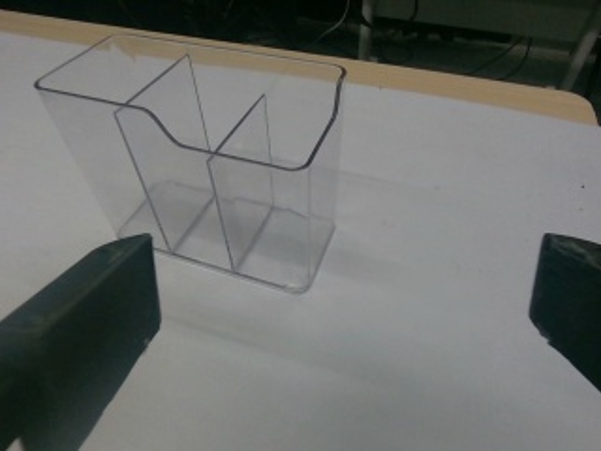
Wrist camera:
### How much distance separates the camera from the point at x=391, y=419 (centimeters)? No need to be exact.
Somewhere near 18 cm.

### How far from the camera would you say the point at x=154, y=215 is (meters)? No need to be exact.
0.22 m or so.

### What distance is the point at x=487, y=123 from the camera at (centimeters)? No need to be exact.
Roughly 33 cm.

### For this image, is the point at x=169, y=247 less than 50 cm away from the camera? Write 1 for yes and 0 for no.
1

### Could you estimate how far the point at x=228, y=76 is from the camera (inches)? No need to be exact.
It's about 9 in away.

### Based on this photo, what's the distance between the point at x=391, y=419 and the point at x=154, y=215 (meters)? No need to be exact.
Looks like 0.16 m.

